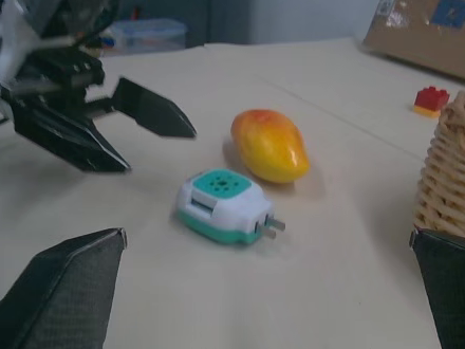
### is the gadget thinner than 3cm across
Return JSON.
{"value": false}

### What is the depth value of the gadget? (Unit: centimeters) Return JSON.
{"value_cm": 27}

